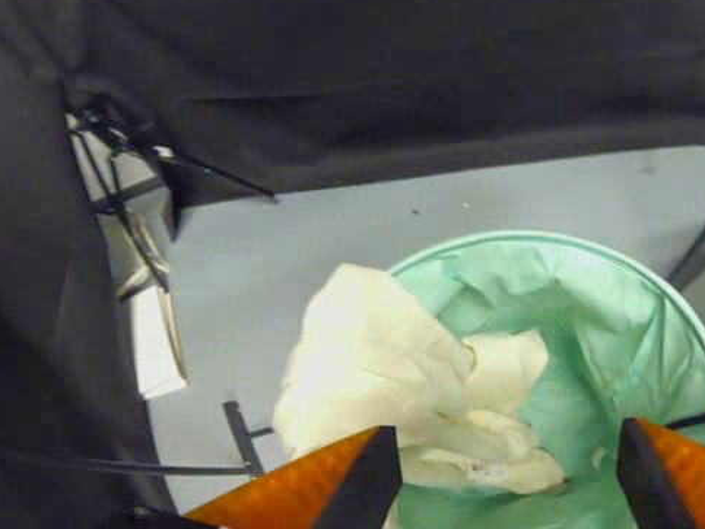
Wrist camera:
The surface at [501, 168] has a depth from the camera of 39 inches.
The surface at [661, 171] has a depth from the camera of 35 inches.
The surface at [437, 190] has a depth from the camera of 40 inches.
The surface at [342, 141] has a depth from the camera of 38 inches.
